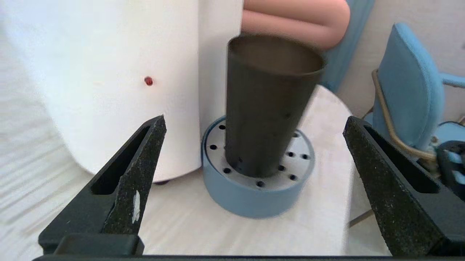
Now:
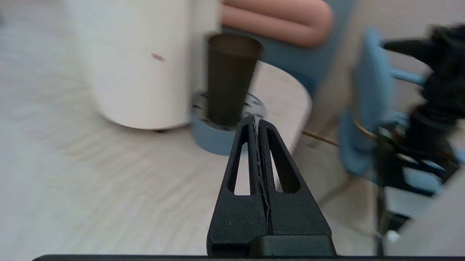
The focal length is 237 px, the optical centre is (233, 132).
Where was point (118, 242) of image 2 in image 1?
out of view
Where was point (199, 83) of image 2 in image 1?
[215, 110]
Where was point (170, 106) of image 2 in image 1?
[174, 151]
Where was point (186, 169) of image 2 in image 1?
[202, 248]
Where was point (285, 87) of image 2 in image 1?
[321, 103]
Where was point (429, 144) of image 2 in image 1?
out of view
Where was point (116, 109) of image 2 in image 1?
[91, 158]
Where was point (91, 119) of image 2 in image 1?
[63, 165]
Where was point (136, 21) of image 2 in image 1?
[106, 20]
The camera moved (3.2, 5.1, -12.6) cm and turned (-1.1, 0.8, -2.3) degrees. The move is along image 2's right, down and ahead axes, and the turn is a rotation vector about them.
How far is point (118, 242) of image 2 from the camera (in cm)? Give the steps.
In image 1: out of view, so can't triangulate
Depth by eye ≈ 26.8 cm
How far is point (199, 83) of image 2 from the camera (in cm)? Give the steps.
In image 1: (215, 110)
Lens distortion: small
Corrected for the turn = (215, 110) rotated by (1.1, -0.8, 2.3) degrees = (213, 105)
Disparity in y = 105 − 83 = 22 px
Pixels from centre = 105 − 132 = -27 px
Depth = (focal length × move down − pixels from centre × move ahead) ÷ disparity = (237 × 5.1 − (-27) × (-12.6)) ÷ 22 = (1208.7 − 340.2) ÷ 22 = 868.5 ÷ 22 = 39.5 cm
